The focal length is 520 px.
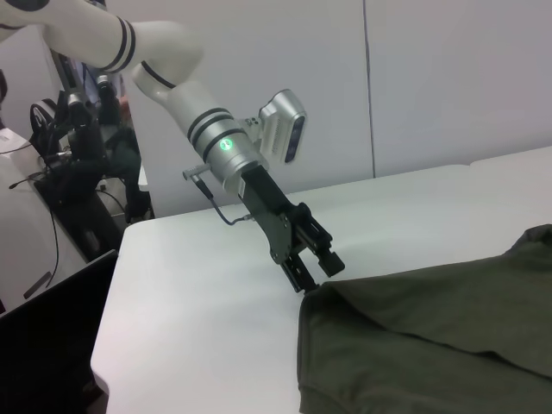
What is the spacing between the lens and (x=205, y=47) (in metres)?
0.811

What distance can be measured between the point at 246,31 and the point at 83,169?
36.25 inches

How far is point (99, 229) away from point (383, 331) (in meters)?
1.556

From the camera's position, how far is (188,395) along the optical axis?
440mm

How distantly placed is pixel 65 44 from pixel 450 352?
0.424 m

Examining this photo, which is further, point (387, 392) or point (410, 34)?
point (410, 34)

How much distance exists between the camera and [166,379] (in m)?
0.462

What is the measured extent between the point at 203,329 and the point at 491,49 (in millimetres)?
688

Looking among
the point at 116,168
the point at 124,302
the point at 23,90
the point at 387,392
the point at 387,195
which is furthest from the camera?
the point at 23,90

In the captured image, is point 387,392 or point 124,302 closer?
point 387,392

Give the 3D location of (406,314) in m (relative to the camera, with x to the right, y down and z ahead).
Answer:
(0.120, 0.101, 0.500)

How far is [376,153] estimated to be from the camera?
0.930 m

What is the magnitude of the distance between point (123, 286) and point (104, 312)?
0.060 metres

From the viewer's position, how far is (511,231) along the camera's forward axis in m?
0.651

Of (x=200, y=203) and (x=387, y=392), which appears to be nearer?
(x=387, y=392)

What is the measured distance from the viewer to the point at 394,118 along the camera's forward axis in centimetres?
91.0

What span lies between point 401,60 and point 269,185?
18.60 inches

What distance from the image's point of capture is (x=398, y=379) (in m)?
0.417

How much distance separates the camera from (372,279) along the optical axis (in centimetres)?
56.0

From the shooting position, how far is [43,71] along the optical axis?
272.2 centimetres

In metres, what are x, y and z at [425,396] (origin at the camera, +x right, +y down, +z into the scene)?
(0.108, 0.141, 0.395)

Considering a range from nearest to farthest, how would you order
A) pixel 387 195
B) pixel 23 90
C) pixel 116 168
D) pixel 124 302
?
pixel 124 302
pixel 387 195
pixel 116 168
pixel 23 90

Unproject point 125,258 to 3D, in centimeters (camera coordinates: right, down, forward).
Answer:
(-21.5, 6.9, 72.4)
